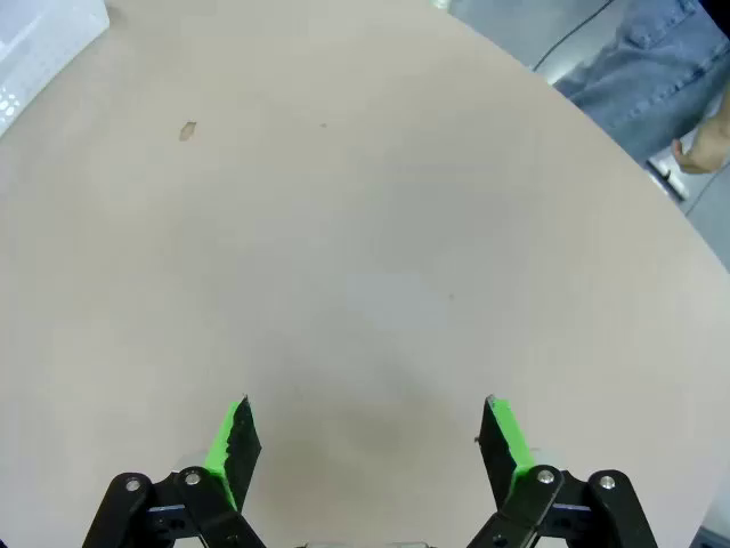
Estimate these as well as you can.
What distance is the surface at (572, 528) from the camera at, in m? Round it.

0.08 m

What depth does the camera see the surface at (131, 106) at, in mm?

255 mm

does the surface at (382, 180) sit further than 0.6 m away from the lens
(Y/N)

N

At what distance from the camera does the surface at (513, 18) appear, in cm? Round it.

142 cm

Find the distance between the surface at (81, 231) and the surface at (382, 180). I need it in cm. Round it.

21 cm

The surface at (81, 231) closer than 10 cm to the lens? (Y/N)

N

